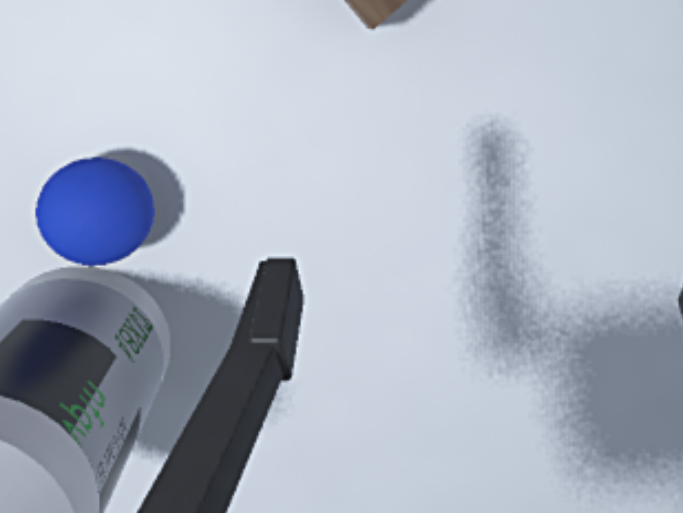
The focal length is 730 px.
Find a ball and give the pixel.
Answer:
(96,211)

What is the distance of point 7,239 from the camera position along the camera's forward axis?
304mm

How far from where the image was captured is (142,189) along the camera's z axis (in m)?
0.28

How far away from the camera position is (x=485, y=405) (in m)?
0.33

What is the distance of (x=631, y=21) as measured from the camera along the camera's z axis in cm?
28.0

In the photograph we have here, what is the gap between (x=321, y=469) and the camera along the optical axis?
341 mm
